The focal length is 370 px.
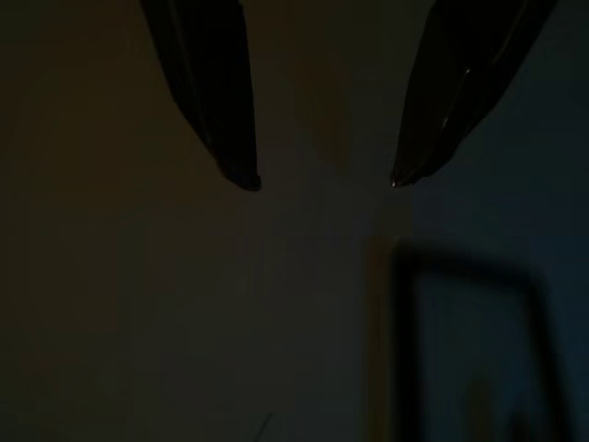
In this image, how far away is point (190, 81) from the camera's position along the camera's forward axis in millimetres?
70

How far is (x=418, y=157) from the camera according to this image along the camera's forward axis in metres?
0.089

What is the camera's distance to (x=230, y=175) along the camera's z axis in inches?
3.75

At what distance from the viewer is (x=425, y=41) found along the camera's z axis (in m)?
0.083

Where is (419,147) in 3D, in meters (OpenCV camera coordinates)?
(0.031, -0.020, 0.089)

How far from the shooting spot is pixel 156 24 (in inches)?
2.46

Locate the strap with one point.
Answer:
(469,350)

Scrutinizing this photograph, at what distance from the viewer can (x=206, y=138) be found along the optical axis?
0.082m

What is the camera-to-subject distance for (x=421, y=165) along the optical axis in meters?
0.088

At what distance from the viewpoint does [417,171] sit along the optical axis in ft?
0.297
